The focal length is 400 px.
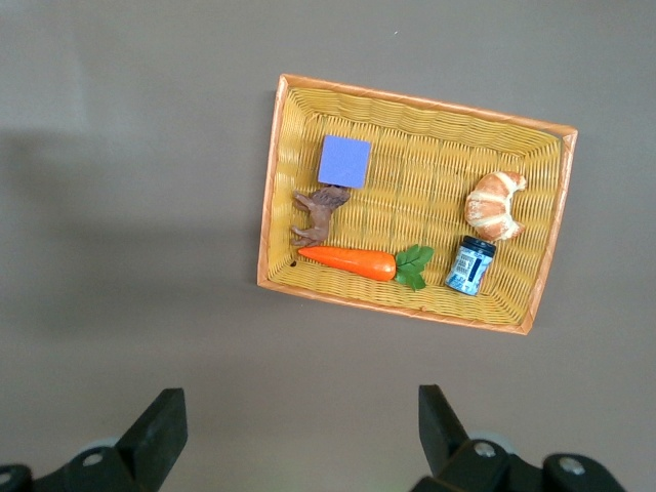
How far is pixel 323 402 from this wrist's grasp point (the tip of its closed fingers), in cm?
51.3

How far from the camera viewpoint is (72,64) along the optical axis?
564mm

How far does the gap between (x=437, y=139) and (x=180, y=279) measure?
43.7cm

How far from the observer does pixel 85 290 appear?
619 mm

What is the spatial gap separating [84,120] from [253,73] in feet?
0.85

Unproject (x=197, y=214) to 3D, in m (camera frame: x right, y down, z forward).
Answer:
(-0.200, -0.049, 0.596)

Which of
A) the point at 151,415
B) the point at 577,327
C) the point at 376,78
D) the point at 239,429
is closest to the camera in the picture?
the point at 151,415

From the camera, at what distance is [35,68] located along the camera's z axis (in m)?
0.57

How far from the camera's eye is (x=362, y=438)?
64.9cm

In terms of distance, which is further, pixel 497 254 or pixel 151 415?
pixel 497 254

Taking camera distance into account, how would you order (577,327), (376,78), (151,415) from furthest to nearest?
(577,327) > (376,78) > (151,415)

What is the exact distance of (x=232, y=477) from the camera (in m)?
0.67

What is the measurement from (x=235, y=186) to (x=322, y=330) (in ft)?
0.84

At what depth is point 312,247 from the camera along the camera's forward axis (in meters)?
0.58

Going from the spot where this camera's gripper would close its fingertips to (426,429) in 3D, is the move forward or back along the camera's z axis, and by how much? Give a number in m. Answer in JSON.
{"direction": "back", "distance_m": 0.027}

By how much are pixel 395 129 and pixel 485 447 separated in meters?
0.51

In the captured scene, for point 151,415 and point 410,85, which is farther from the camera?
point 410,85

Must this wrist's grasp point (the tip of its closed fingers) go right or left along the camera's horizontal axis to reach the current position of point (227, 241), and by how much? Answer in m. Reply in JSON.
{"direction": "left", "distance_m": 0.146}

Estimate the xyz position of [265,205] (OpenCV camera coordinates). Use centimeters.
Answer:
(-8.5, -5.5, 52.3)

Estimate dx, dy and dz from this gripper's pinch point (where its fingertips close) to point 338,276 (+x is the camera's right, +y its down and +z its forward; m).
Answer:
(0.023, -0.017, 0.425)

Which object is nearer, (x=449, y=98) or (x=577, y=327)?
(x=449, y=98)

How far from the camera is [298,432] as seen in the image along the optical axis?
650 mm

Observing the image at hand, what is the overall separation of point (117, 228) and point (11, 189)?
0.17 m

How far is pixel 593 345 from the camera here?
615 millimetres

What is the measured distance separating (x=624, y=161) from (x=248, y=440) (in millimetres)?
722

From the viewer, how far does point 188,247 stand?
604mm

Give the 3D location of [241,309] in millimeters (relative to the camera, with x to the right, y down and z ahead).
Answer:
(-139, 96, 618)
